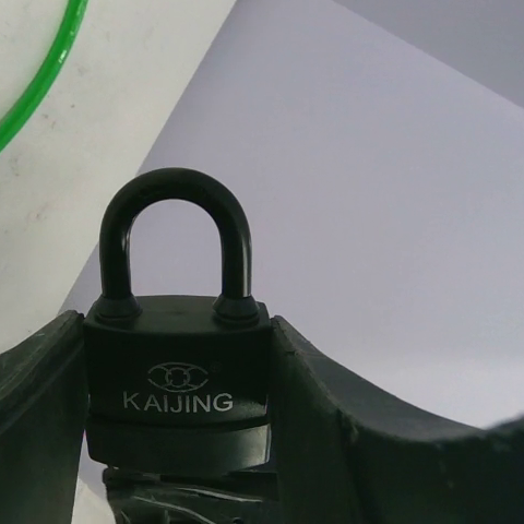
1. what length is the padlock @ (174,346)
Answer in millimetres.
87
2. Judging by the image, how wide do you think the padlock @ (174,346) is? Answer in millimetres.
50
3. What's the camera's distance to the padlock @ (174,346)? Answer in millimetres.
122
